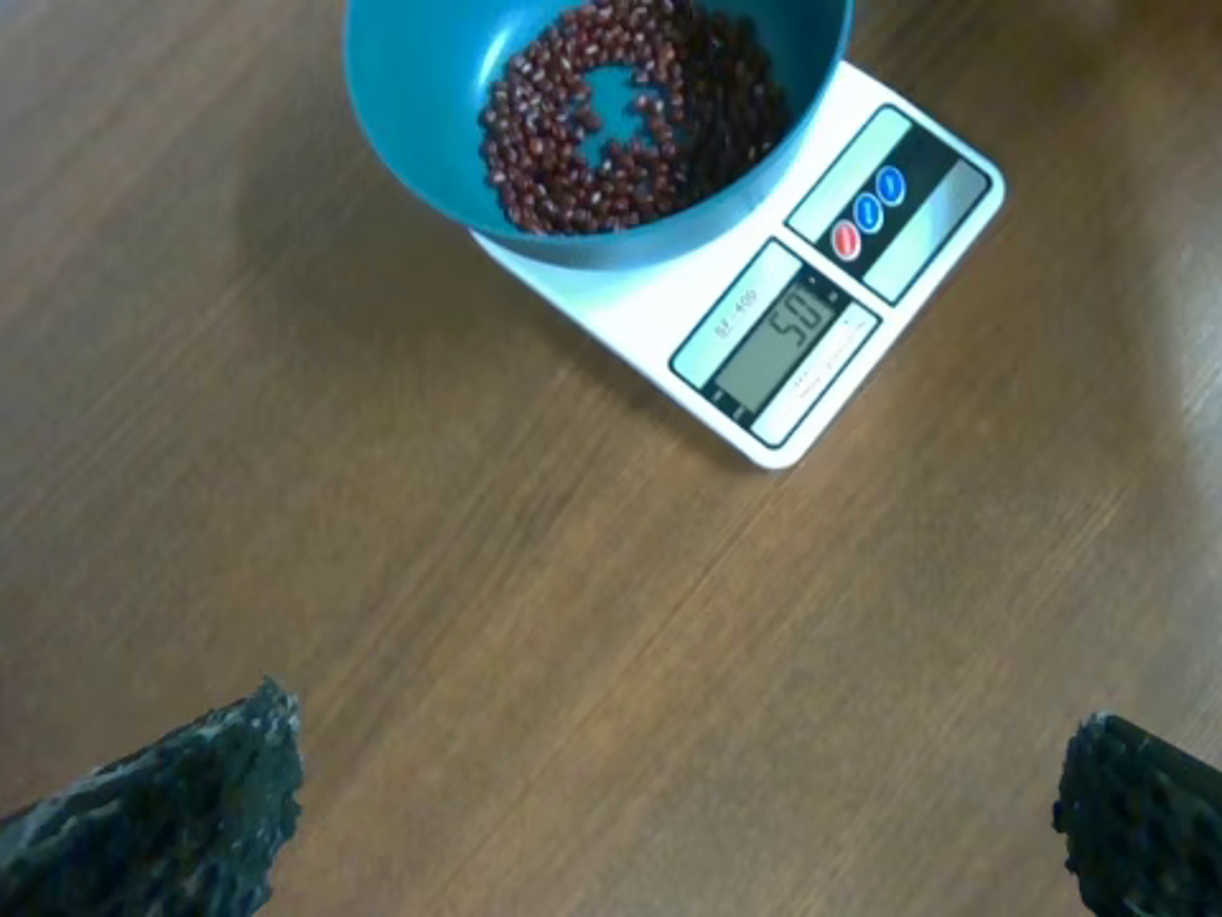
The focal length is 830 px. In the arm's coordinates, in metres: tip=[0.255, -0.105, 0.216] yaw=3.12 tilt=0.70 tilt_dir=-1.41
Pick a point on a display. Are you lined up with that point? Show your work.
Display: pixel (798, 319)
Spot straight below the gripper: (780, 683)
Error right in the picture ≈ 0.010 m
Error up in the picture ≈ 0.138 m
Picture right, in the arm's axes = (cos(yaw), sin(yaw)) = (cos(3.12), sin(3.12)) = (-1.000, 0.022)
Picture up, in the arm's axes = (-sin(yaw), cos(yaw)) = (-0.022, -1.000)
Move = error right × picture right + error up × picture up = 0.010 × (-1.000, 0.022) + 0.138 × (-0.022, -1.000) = (-0.013, -0.138) m
Goal = tip + move = (0.255, -0.105) + (-0.013, -0.138) = (0.242, -0.243) m
Distance to move = √((-0.013)² + (-0.138)²) = 0.139 m
Lined up (within 0.02 m)? 0.139 ≥ 0.02, so no
